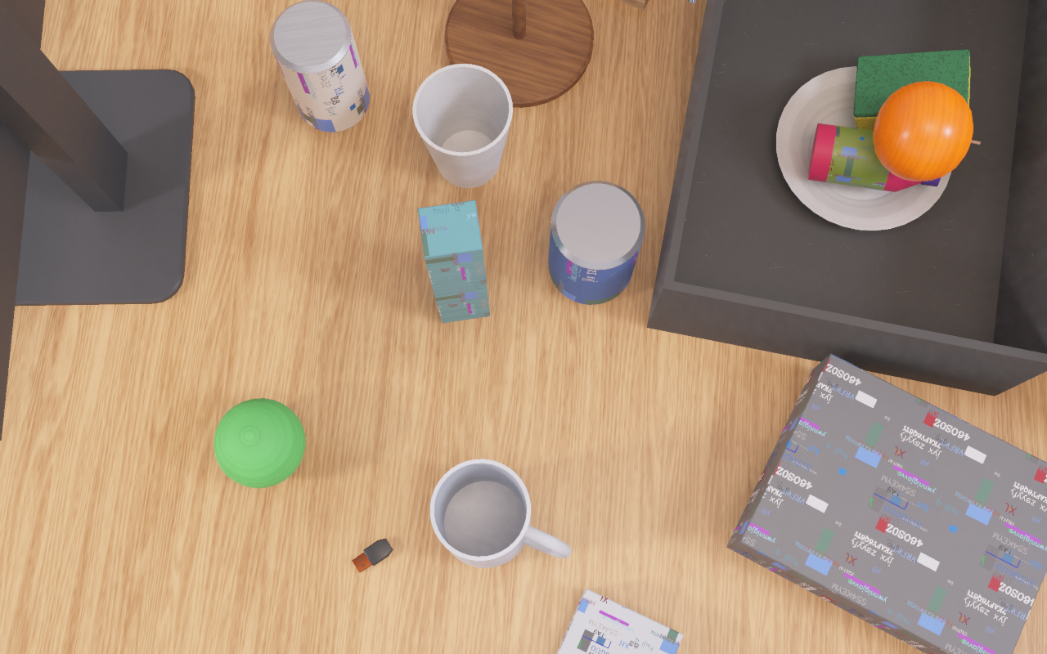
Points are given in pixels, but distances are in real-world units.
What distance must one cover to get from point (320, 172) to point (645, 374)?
13.40 inches

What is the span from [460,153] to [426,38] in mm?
191

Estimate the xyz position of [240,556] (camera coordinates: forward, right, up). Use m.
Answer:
(0.935, -0.232, -0.188)

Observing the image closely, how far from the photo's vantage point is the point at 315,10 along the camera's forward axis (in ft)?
3.03

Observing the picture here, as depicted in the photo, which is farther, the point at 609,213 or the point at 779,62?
the point at 779,62

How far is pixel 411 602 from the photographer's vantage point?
92.6cm

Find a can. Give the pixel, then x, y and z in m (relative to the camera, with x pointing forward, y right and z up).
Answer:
[595,241], at (0.887, 0.056, 0.067)

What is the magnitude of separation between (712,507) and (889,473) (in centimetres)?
14.4

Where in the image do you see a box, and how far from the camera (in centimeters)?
[455,260], 82.3 centimeters

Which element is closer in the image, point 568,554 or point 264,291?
point 568,554

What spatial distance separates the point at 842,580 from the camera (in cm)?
86.9

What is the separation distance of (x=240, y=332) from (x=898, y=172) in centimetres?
56.2

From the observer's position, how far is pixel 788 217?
100.6cm

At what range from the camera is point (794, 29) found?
105.2 cm

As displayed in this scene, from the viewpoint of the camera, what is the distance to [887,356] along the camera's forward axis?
3.015ft

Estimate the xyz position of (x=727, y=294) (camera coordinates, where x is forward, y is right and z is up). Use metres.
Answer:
(0.866, 0.155, 0.025)

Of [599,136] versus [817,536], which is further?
[599,136]

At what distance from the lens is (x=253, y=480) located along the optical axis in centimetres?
89.8

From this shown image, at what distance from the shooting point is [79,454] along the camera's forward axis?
956mm
